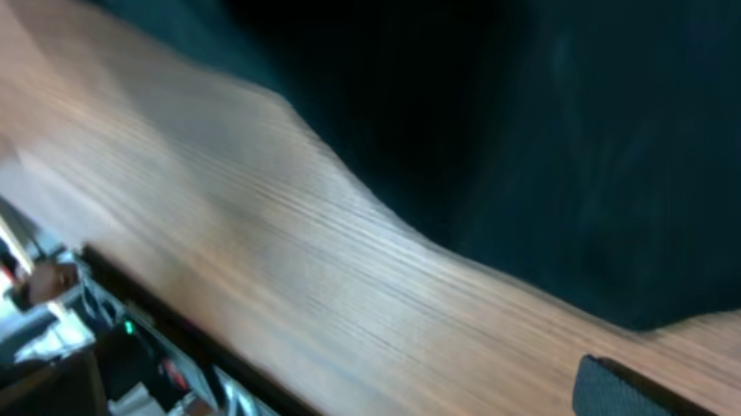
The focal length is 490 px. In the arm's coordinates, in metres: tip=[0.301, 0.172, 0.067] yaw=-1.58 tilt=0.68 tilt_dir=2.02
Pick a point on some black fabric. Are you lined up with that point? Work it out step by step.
Black fabric: at (550, 107)
Going straight down, the gripper lands at: (510, 175)
Gap right in the image ≈ 0.005 m
Gap up in the image ≈ 0.024 m
Image right, in the arm's axes = (cos(yaw), sin(yaw)) = (cos(-1.58), sin(-1.58)) = (-0.009, -1.000)
Image up, in the arm's axes = (-sin(yaw), cos(yaw)) = (1.000, -0.009)
Move = gap right · image right + gap up · image up = 0.005 · (-0.009, -1.000) + 0.024 · (1.000, -0.009) = (0.024, -0.005) m
New position = tip + move = (0.301, 0.172) + (0.024, -0.005) = (0.325, 0.167) m
Length of the move = √(0.024² + (-0.005)²) = 0.025 m
Lined up (within 0.02 m)? 0.025 ≥ 0.02, so no
